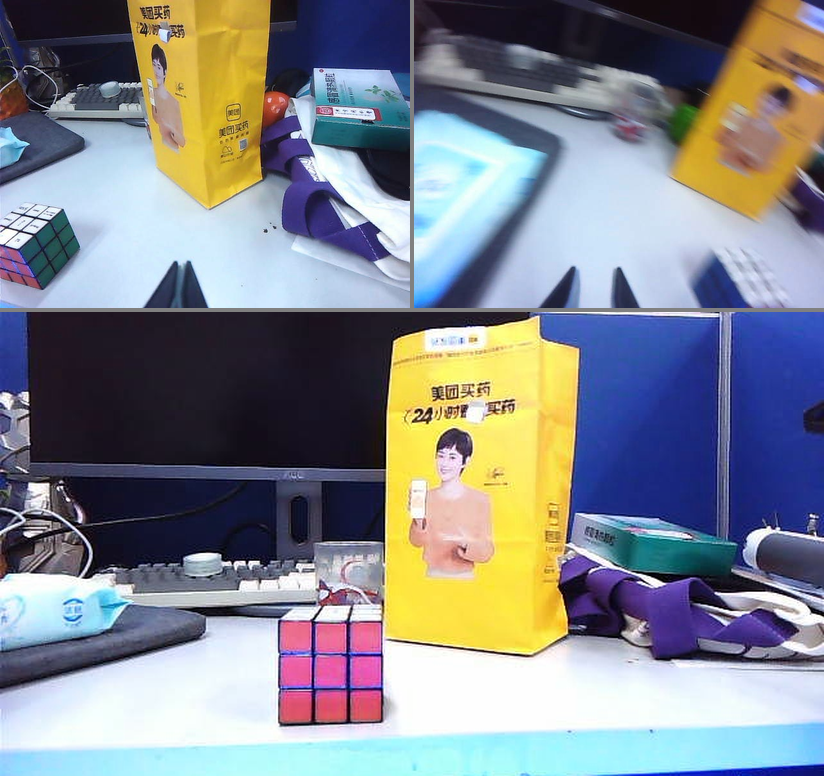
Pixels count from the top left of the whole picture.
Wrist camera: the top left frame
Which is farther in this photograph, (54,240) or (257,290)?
(54,240)

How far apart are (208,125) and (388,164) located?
210 mm

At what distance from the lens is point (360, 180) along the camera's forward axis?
32.3 centimetres

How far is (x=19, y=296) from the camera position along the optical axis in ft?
0.942

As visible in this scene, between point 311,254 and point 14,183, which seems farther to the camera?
point 14,183

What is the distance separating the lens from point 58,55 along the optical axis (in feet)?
2.490

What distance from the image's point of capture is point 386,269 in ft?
0.842

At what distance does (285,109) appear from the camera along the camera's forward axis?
47.2 cm

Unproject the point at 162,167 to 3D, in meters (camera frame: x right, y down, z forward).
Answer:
(-0.073, 0.022, 0.456)

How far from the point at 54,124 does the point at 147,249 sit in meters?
0.447

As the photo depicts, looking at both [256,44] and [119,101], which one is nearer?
[256,44]

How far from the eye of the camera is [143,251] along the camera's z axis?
0.326 m

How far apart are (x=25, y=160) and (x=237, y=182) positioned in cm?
37.5

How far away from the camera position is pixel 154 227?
1.178ft

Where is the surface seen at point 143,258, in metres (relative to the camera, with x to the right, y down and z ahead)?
(-0.070, 0.114, 0.316)

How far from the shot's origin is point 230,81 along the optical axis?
0.319 metres

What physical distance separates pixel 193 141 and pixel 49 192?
0.259 metres

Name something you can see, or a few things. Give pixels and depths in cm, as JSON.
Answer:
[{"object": "bag", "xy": [201, 97], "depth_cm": 30.5}]
